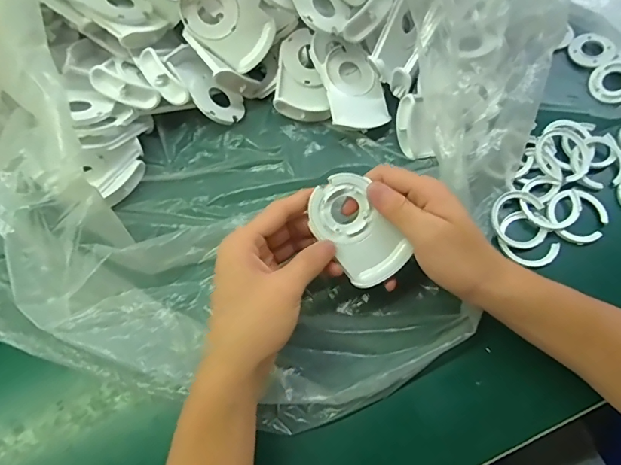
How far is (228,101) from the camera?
1.428 feet

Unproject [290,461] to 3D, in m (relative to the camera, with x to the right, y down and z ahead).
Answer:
(-0.014, 0.165, 0.317)

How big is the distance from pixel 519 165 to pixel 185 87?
31.5 centimetres

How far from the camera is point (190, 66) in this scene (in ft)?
1.385

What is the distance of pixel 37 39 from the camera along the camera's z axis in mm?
347

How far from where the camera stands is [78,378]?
35.2 centimetres

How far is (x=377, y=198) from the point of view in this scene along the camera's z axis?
0.308 metres

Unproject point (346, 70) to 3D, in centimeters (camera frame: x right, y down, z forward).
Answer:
(3.5, -15.9, 42.9)

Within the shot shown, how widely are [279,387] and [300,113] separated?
0.816 feet

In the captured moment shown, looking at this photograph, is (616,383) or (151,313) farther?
(151,313)

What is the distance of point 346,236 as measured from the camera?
0.323m

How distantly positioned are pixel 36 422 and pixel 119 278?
0.391 ft

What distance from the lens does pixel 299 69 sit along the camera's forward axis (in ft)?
1.390

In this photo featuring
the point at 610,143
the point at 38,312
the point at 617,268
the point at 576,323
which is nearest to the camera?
the point at 576,323

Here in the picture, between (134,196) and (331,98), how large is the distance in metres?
0.204

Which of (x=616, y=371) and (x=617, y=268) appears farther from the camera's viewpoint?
(x=617, y=268)

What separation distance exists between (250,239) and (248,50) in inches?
8.59

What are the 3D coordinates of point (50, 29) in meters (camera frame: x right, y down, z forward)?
(-0.249, -0.195, 0.438)

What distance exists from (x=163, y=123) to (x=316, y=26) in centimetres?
17.4

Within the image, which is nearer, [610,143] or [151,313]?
[151,313]

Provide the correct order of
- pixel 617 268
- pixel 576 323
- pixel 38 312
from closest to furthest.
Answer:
pixel 576 323
pixel 38 312
pixel 617 268

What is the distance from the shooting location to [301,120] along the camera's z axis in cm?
42.9

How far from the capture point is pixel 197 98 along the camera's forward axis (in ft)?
1.350
